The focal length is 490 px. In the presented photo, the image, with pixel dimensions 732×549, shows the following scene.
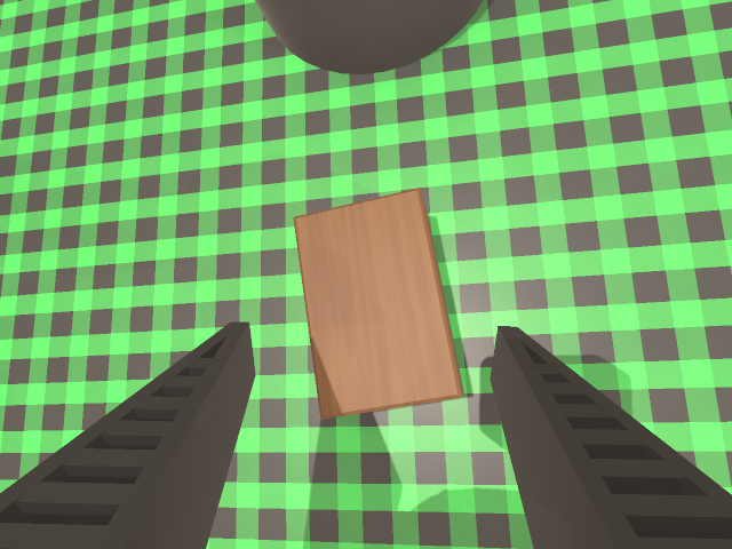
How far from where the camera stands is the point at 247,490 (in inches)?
7.15

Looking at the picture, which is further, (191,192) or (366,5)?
(191,192)

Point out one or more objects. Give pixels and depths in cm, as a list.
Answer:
- block (375,307): 15.2 cm

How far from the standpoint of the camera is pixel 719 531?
0.213ft

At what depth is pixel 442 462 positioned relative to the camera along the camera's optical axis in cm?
16.9

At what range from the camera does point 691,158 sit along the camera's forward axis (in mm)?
171

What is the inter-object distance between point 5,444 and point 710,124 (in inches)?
11.86

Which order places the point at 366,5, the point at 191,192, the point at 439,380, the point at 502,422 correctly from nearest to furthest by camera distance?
the point at 502,422 → the point at 439,380 → the point at 366,5 → the point at 191,192

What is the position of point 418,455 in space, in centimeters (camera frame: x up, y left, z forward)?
(-6.3, -1.8, 17.1)

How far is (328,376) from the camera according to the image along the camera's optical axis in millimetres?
151

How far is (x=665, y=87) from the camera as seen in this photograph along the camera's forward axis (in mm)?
177

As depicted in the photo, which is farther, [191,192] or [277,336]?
[191,192]

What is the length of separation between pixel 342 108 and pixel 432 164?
0.151ft

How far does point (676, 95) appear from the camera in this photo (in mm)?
176

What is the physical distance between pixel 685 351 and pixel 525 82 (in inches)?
4.39

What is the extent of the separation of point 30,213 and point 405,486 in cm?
20.5

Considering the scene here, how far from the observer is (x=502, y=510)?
0.163m

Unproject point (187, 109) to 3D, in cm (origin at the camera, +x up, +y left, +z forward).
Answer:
(7.4, 8.0, 21.9)
